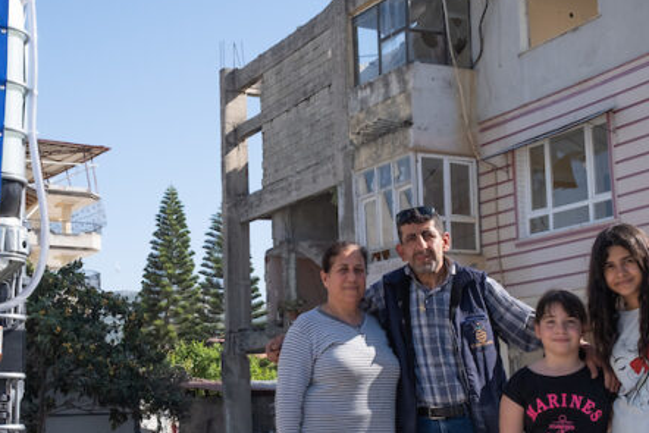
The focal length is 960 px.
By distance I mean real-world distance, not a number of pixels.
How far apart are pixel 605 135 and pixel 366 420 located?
11775 mm

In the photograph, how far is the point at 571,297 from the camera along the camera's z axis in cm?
417

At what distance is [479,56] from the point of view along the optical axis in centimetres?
1787

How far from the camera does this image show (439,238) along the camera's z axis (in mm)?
4668

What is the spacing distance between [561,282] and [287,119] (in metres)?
8.03

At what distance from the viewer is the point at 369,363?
450 cm

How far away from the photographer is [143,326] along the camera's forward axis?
22.7 meters

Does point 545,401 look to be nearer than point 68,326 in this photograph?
Yes

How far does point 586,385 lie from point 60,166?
27388 mm

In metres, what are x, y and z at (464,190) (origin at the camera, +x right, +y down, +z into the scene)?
(2.54, -0.47, 17.62)

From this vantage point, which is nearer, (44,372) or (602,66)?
(602,66)

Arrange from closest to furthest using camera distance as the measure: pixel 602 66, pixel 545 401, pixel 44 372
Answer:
pixel 545 401 → pixel 602 66 → pixel 44 372

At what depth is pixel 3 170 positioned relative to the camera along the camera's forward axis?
19.1 feet

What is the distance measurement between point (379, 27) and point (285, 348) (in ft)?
48.7

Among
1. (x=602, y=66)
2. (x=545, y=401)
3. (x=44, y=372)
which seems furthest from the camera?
(x=44, y=372)

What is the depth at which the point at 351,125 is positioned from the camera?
61.2ft

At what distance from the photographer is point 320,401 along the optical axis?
14.6 ft

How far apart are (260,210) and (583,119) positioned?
8887mm

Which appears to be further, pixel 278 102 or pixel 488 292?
pixel 278 102

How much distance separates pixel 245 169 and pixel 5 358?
59.6ft

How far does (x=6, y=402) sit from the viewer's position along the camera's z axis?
563 centimetres

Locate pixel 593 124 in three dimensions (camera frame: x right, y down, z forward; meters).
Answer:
(4.19, -1.42, 15.20)

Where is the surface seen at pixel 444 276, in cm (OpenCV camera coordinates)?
(58, 30, 471)
